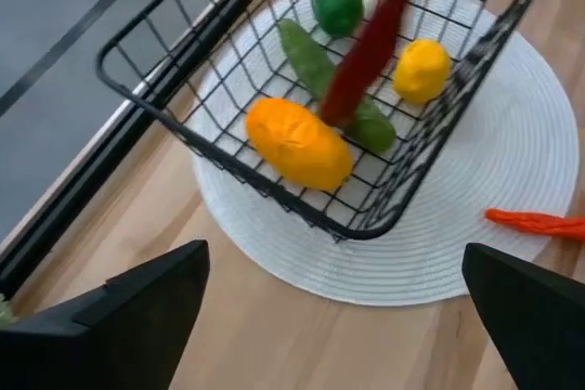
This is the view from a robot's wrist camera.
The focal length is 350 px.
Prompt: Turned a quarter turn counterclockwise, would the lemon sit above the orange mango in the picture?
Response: Yes.

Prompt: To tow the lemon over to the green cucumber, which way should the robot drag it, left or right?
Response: Left.

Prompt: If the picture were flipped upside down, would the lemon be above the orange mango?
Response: No.

